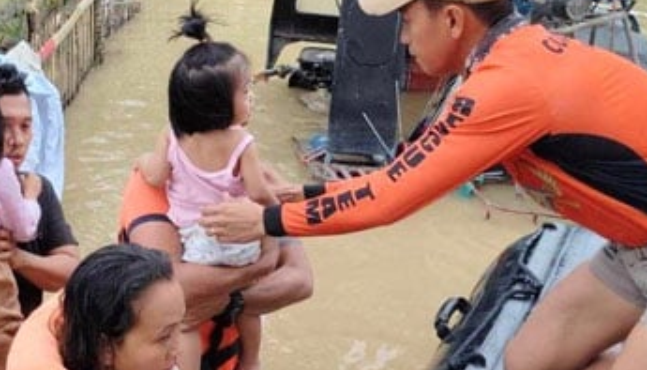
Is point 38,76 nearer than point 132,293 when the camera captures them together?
No

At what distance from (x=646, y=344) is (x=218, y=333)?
1520 mm

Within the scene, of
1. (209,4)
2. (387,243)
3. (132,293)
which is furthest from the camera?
(209,4)

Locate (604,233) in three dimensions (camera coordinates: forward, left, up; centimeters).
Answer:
(286, -75, -13)

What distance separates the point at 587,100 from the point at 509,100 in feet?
0.67

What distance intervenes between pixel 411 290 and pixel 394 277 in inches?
5.8

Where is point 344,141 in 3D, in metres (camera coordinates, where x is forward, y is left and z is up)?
(6.32, -0.12, 0.26)

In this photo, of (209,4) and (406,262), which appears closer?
(406,262)

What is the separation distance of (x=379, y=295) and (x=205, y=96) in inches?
83.6

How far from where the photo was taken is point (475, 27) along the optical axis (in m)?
2.79

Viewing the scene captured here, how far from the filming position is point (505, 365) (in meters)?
3.09

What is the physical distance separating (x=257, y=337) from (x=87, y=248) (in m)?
1.64

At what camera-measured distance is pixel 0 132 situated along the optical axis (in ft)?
10.3

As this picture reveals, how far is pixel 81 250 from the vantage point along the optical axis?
5.08m

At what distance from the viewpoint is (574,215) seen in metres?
2.84

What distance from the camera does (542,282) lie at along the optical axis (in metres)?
3.80

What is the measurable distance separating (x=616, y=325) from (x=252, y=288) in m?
1.23

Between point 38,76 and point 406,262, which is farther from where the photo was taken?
point 406,262

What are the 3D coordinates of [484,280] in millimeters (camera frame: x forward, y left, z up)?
(4007, -608, -364)

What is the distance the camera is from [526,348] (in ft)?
9.97

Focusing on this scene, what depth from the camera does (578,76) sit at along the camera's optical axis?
8.66ft

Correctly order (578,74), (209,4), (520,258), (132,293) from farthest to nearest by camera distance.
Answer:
(209,4) > (520,258) > (578,74) > (132,293)

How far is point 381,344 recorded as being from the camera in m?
4.64
